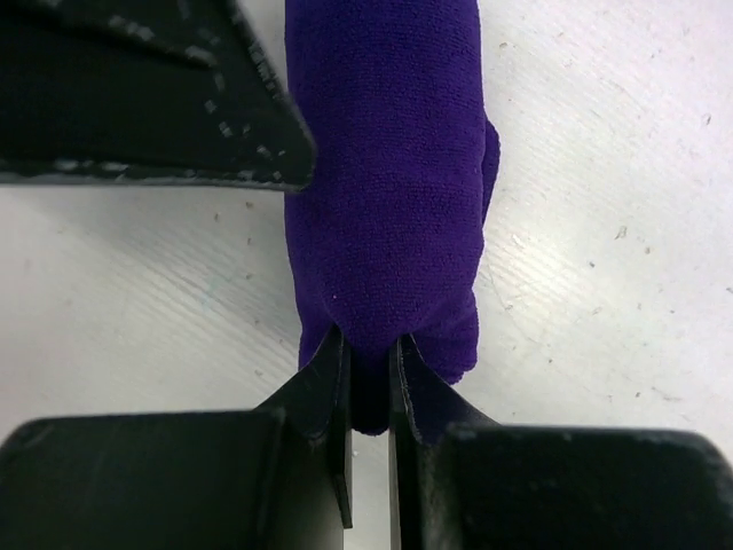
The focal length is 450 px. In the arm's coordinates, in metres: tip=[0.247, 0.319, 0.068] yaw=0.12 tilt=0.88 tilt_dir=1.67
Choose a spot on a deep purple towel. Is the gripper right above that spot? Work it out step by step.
Deep purple towel: pixel (385, 240)
Spot straight below the gripper: (371, 336)
Error right in the image ≈ 0.003 m
Error up in the image ≈ 0.029 m
Image right, in the arm's axes = (cos(yaw), sin(yaw)) = (cos(0.12), sin(0.12)) = (0.993, 0.120)
Image up, in the arm's axes = (-sin(yaw), cos(yaw)) = (-0.120, 0.993)
Move = error right × image right + error up × image up = 0.003 × (0.993, 0.120) + 0.029 × (-0.120, 0.993) = (-0.001, 0.029) m
Target = tip + move = (0.247, 0.319) + (-0.001, 0.029) = (0.246, 0.348) m
Distance to move = √((-0.001)² + 0.029²) = 0.029 m
Lined up (within 0.02 m)? 0.029 ≥ 0.02, so no
